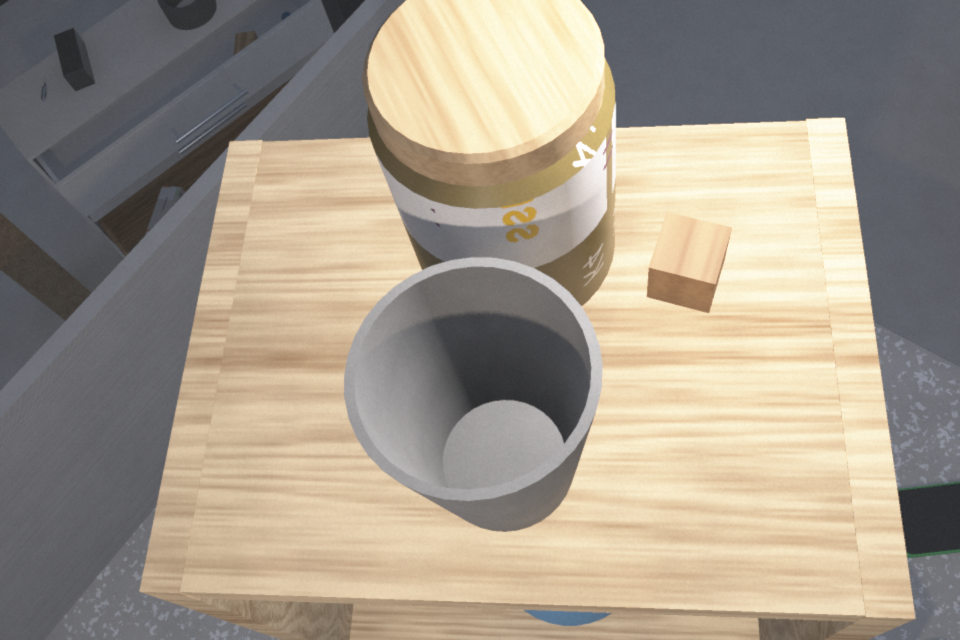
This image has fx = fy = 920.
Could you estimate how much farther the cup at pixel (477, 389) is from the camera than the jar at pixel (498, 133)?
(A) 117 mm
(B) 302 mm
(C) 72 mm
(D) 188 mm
(C) 72 mm
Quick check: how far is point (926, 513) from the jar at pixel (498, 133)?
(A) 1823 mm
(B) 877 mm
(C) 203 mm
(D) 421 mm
(B) 877 mm
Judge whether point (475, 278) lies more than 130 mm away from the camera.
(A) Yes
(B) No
(A) Yes
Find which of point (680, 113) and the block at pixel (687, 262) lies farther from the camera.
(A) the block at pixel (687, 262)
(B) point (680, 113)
(B) point (680, 113)
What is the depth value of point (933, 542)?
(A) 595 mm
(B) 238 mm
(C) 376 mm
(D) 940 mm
(D) 940 mm
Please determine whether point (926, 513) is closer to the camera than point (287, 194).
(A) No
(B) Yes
(A) No
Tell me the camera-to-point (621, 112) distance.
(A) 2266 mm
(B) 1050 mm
(A) 2266 mm
